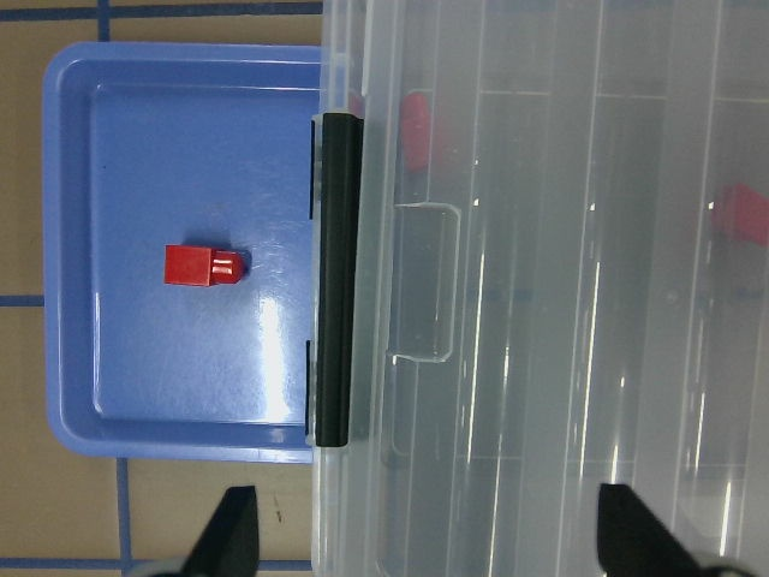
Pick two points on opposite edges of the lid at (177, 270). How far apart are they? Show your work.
Actual size ≈ 33.3 cm
Edges: (173, 457), (182, 45)
Size in pixels = √((182 - 173)² + (457 - 45)²) = 412 px
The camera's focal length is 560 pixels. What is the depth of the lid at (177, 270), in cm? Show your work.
Depth = focal length × actual size / size in pixels = 560 × 33.3 / 412 = 45.3 cm
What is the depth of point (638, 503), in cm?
13.1
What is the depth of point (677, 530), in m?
0.32
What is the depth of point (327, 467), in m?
0.30
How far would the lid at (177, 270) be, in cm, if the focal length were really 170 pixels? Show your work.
Depth = focal length × actual size / size in pixels = 170 × 33.3 / 412 = 13.7 cm
